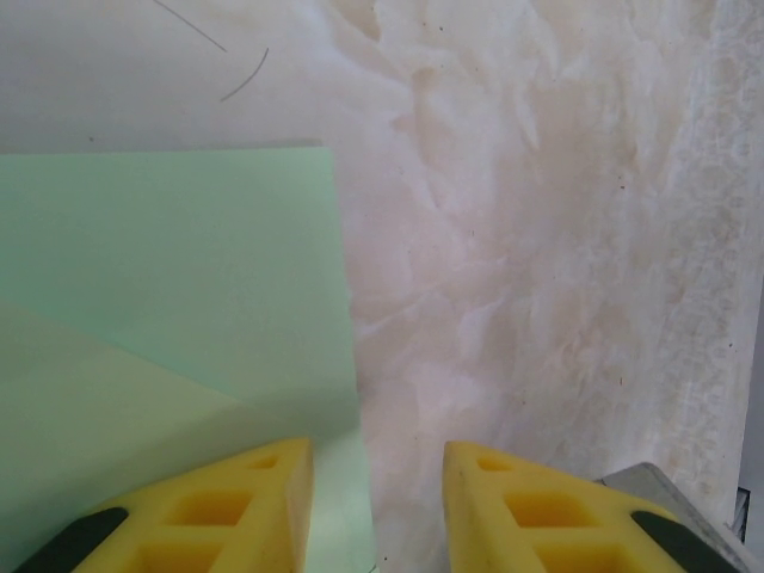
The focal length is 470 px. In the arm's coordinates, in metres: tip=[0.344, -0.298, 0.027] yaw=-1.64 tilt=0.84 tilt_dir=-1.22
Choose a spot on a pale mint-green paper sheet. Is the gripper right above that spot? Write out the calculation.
Pale mint-green paper sheet: at (176, 333)
Where the gripper would land: (336, 441)
Error right in the image ≈ -0.033 m
Error up in the image ≈ 0.030 m
Image right, in the arm's axes = (cos(yaw), sin(yaw)) = (cos(-1.64), sin(-1.64)) = (-0.069, -0.998)
Image up, in the arm's axes = (-sin(yaw), cos(yaw)) = (0.998, -0.069)
Move = error right * image right + error up * image up = -0.033 * (-0.069, -0.998) + 0.030 * (0.998, -0.069) = (0.032, 0.031) m
Goal = tip + move = (0.344, -0.298) + (0.032, 0.031) = (0.376, -0.267) m
Length of the move = sqrt(0.032^2 + 0.031^2) = 0.045 m
Lined up (within 0.02 m)? 0.045 >= 0.02, so no
